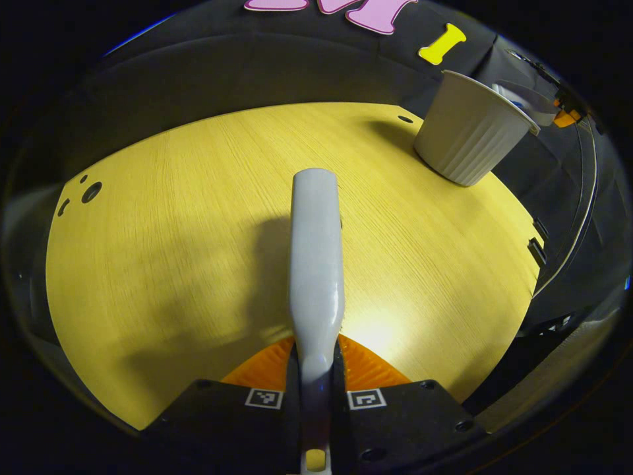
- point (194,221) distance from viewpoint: 22 cm
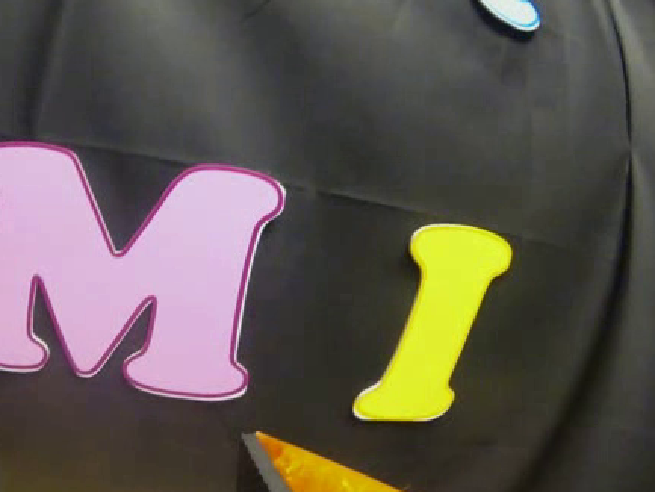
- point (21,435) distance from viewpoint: 48 cm
